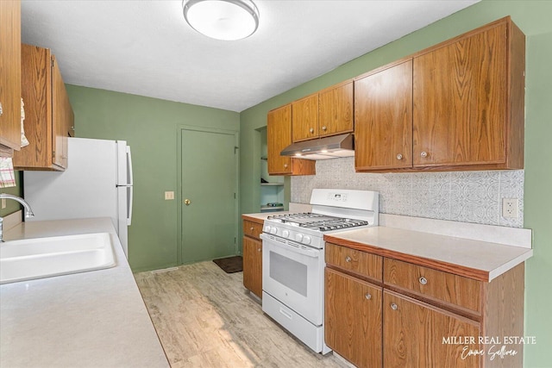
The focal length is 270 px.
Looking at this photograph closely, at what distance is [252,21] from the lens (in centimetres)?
176

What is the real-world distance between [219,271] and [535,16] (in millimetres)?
3809

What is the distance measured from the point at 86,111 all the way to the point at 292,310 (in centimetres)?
328

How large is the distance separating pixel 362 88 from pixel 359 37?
427 millimetres

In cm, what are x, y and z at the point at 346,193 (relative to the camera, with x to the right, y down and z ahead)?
(66, 9, 256)

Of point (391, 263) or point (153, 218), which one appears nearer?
point (391, 263)

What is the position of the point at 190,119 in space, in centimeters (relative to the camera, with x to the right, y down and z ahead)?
(-127, -96, 405)

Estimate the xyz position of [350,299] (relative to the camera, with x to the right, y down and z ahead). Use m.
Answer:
(0.49, 0.75, 1.79)

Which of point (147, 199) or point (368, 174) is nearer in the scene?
point (368, 174)

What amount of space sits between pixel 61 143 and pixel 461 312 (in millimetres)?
2765

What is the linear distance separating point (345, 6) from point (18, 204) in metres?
3.18

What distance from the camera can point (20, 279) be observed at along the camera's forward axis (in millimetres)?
1070

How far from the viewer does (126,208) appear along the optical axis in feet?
9.41

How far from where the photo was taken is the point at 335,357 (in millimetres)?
1998

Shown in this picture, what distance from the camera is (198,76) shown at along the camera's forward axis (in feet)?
9.80

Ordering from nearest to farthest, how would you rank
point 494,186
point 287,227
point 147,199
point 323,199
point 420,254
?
point 420,254, point 494,186, point 287,227, point 323,199, point 147,199

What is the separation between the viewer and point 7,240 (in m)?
1.69

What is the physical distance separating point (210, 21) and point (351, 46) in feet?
3.98

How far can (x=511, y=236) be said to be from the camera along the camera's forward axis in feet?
5.29

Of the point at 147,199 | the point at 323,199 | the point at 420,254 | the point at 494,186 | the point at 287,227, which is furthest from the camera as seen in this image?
the point at 147,199

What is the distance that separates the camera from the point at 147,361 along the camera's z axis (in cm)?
59

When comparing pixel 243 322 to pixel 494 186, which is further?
pixel 243 322

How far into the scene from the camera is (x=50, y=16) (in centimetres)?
192
